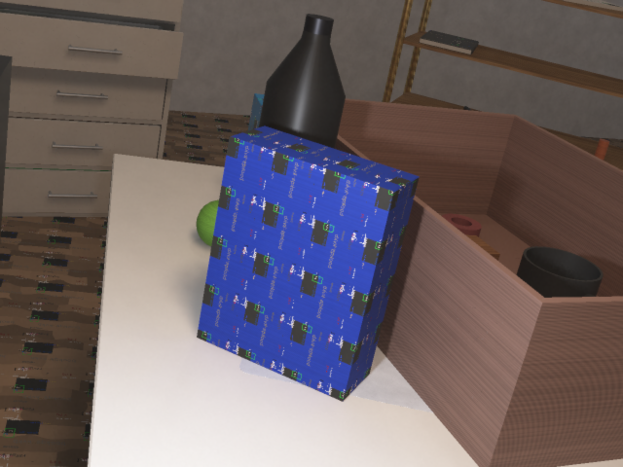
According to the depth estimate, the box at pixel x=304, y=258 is 795 mm from the camera.
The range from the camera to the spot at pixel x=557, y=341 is 718 mm.
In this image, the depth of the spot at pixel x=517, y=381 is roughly 720 mm.
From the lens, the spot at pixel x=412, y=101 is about 2503 mm away.
